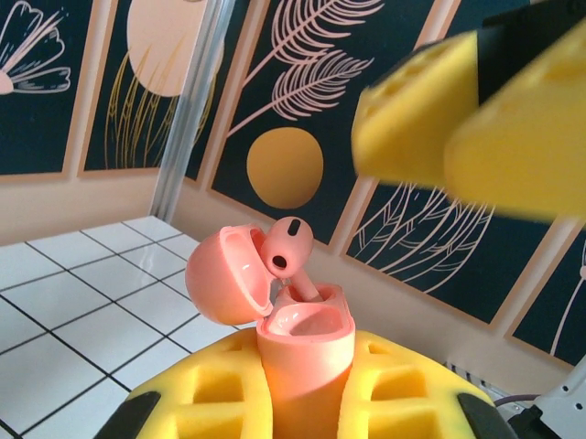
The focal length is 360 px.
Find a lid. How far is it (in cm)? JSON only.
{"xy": [229, 279], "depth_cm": 7.1}
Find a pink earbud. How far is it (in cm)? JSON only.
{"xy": [286, 251], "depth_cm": 9.7}
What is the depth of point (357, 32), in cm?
69.1
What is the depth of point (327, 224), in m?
0.776
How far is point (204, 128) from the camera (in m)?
0.834
